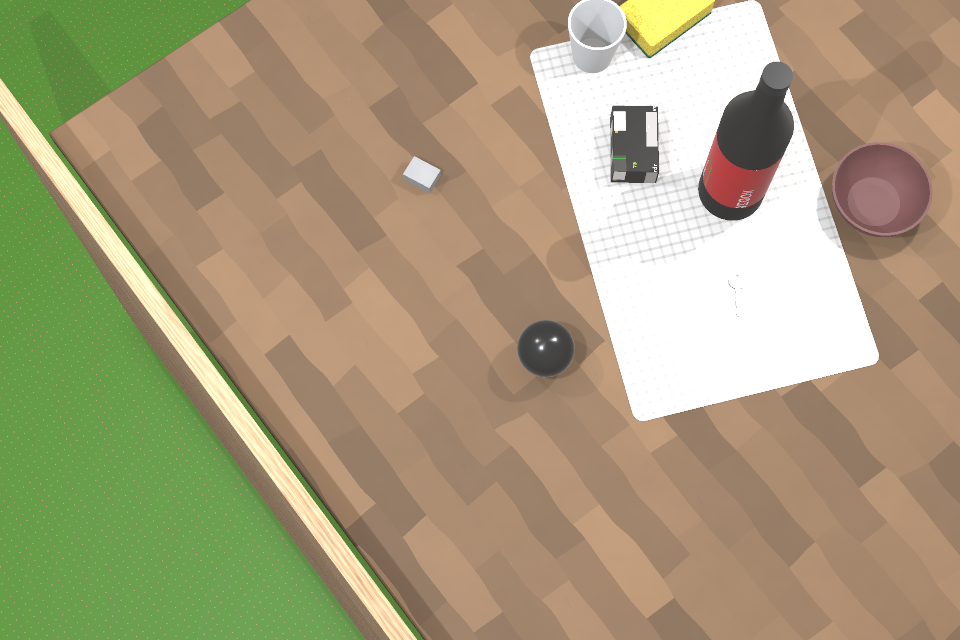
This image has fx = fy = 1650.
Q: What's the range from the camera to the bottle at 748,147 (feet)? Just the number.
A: 5.6
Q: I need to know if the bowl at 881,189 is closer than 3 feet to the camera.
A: Nope
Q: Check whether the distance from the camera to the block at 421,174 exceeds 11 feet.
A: Nope
